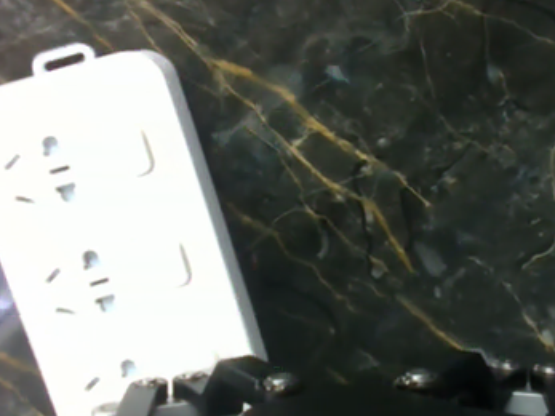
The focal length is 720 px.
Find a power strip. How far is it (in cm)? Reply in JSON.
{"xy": [75, 136], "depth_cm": 24.4}
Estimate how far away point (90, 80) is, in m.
0.243
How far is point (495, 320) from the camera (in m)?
0.297
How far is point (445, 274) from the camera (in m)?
0.293
